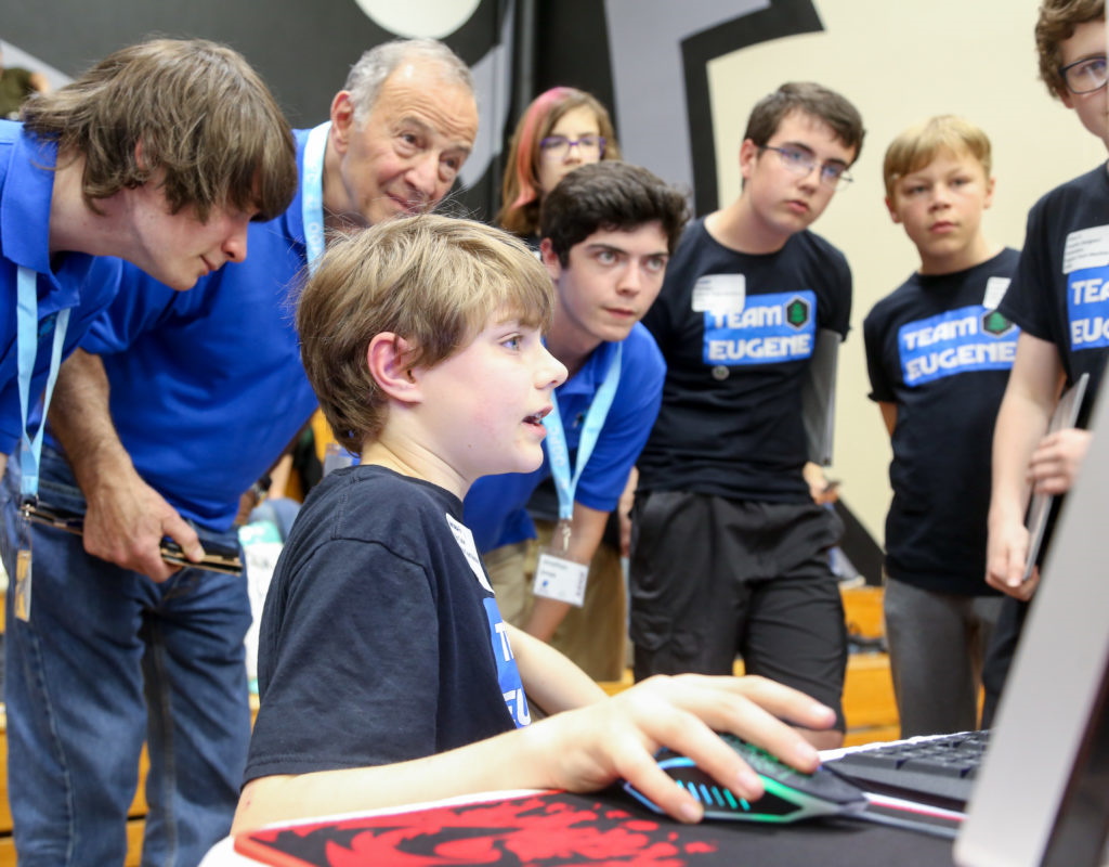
Question: Check whether the distance from the camera to the man's eyeglasses near (x=810, y=164) is below 2 m.
Answer: No

Question: camera to the mouse cable distance pls
I need it in m. Number only.
Answer: 1.02

Question: Compute the norm of the vector from the man's eyeglasses near (x=810, y=164) to the black keyboard near (x=918, y=767). I need it in m. Number only.
Answer: 1.64

Question: Please give distance of the mouse cable near (x=903, y=824) from the badge holder near (x=24, y=565). I need it in m. Number only.
Answer: 1.11

Question: If I drew a straight line from the rgb gaming mouse near (x=775, y=780) to the spot at (x=959, y=210), how long would it be in m? Number only.
Answer: 1.70

Question: Give me the range from the camera to the rgb gaming mouse. I need it in m. Number only.
Answer: 1.01

Question: For my depth test, please say which of the badge holder near (x=24, y=565) and the black keyboard is the farther object.
Answer: badge holder

Question: If I drew a straight line from the spot at (x=67, y=269) to the spot at (x=338, y=569), how long would it be in m? Number only.
Answer: 0.67

